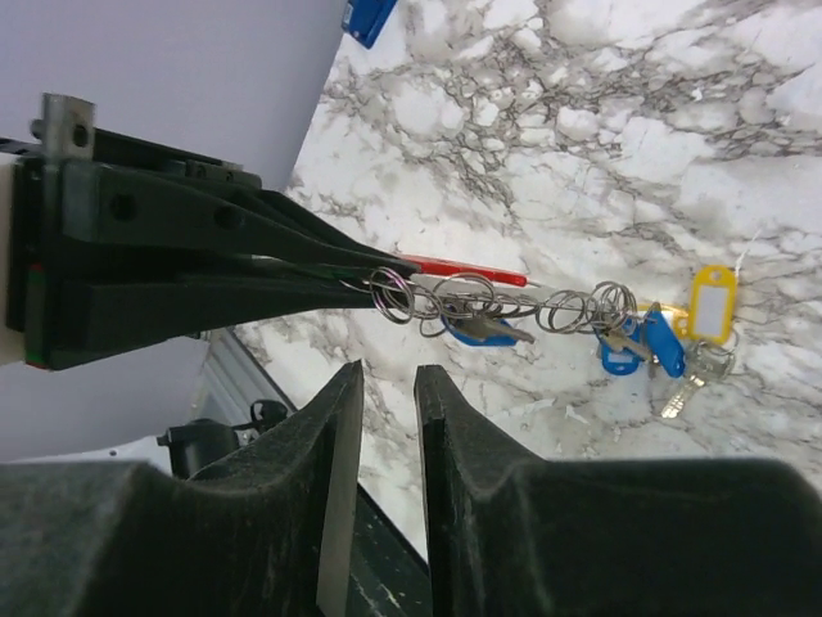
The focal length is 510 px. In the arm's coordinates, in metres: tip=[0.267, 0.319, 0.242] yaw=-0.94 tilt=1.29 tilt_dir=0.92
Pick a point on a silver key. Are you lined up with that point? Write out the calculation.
Silver key: pixel (709, 363)
Spot straight below the gripper: (663, 413)
Gap right in the picture: about 0.030 m
Gap up in the picture: about 0.026 m
Picture right, in the arm's axes = (cos(yaw), sin(yaw)) = (cos(-0.94), sin(-0.94)) = (0.590, -0.808)
Picture up, in the arm's axes = (-sin(yaw), cos(yaw)) = (0.808, 0.590)
Move = gap right * picture right + gap up * picture up = 0.030 * (0.590, -0.808) + 0.026 * (0.808, 0.590) = (0.039, -0.009) m
New position = tip + move = (0.267, 0.319) + (0.039, -0.009) = (0.306, 0.310) m
Length of the move = sqrt(0.039^2 + (-0.009)^2) = 0.040 m
Lined up (within 0.02 m)? 0.040 >= 0.02, so no
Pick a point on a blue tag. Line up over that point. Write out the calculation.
Blue tag: pixel (660, 339)
Spot straight below the gripper: (663, 413)
Gap right in the picture: about 0.012 m
Gap up in the picture: about 0.040 m
Picture right, in the arm's axes = (cos(yaw), sin(yaw)) = (cos(-0.94), sin(-0.94)) = (0.590, -0.808)
Picture up, in the arm's axes = (-sin(yaw), cos(yaw)) = (0.808, 0.590)
Move = gap right * picture right + gap up * picture up = 0.012 * (0.590, -0.808) + 0.040 * (0.808, 0.590) = (0.039, 0.014) m
New position = tip + move = (0.267, 0.319) + (0.039, 0.014) = (0.306, 0.333) m
Length of the move = sqrt(0.039^2 + 0.014^2) = 0.041 m
Lined up before moving (within 0.02 m)? 0.041 >= 0.02, so no
